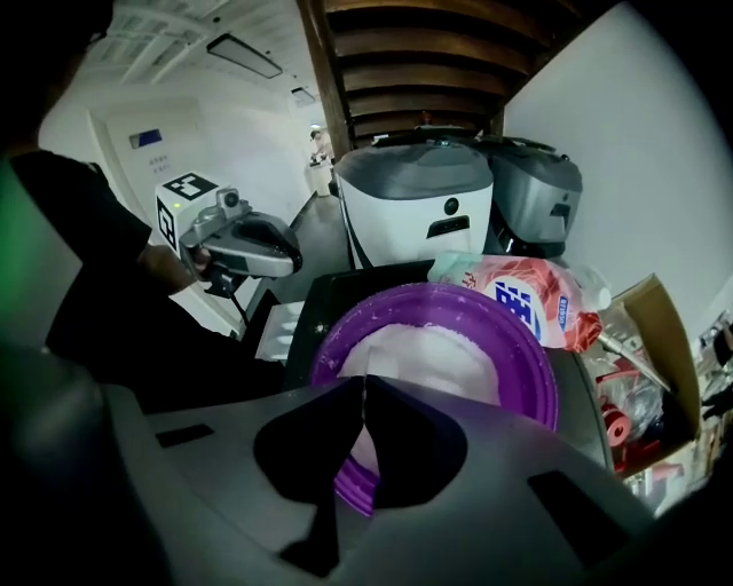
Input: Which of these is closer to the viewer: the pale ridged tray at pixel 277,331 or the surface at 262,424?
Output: The surface at 262,424.
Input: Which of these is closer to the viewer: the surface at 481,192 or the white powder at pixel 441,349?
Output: The white powder at pixel 441,349.
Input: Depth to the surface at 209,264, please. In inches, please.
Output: About 6.7in.
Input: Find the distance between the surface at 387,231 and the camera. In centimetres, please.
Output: About 50.5cm.
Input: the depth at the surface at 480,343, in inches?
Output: About 5.8in.
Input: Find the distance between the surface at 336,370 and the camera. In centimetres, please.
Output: About 13.8cm.
